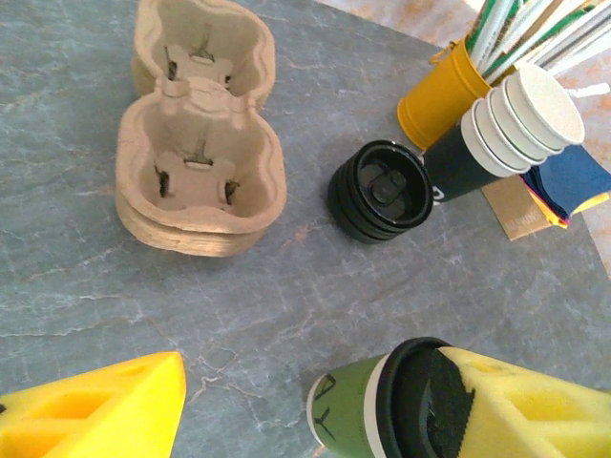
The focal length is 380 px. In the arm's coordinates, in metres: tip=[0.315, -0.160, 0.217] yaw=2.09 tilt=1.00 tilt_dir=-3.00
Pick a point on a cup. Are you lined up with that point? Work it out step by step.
Cup: pixel (352, 415)
Where the gripper would land if lowered vertically: (161, 393)
Gap right in the image ~ 0.101 m
Gap up in the image ~ -0.013 m
Image right, in the arm's axes = (cos(yaw), sin(yaw)) = (cos(2.09), sin(2.09)) = (-0.496, 0.868)
Image up, in the arm's axes = (-sin(yaw), cos(yaw)) = (-0.868, -0.496)
Move = gap right * image right + gap up * image up = 0.101 * (-0.496, 0.868) + (-0.013) * (-0.868, -0.496) = (-0.039, 0.094) m
New position = tip + move = (0.315, -0.160) + (-0.039, 0.094) = (0.276, -0.066) m
Length of the move = sqrt((-0.039)**2 + 0.094**2) = 0.102 m
Lined up (within 0.02 m)? 0.102 >= 0.02, so no
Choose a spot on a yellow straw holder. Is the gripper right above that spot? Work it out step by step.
Yellow straw holder: pixel (444, 92)
Where the gripper would land if lowered vertically: (161, 393)
Gap right in the image ~ 0.251 m
Gap up in the image ~ 0.320 m
Image right, in the arm's axes = (cos(yaw), sin(yaw)) = (cos(2.09), sin(2.09)) = (-0.496, 0.868)
Image up, in the arm's axes = (-sin(yaw), cos(yaw)) = (-0.868, -0.496)
Move = gap right * image right + gap up * image up = 0.251 * (-0.496, 0.868) + 0.320 * (-0.868, -0.496) = (-0.402, 0.059) m
New position = tip + move = (0.315, -0.160) + (-0.402, 0.059) = (-0.087, -0.101) m
Length of the move = sqrt((-0.402)**2 + 0.059**2) = 0.406 m
Lined up (within 0.02 m)? 0.406 >= 0.02, so no
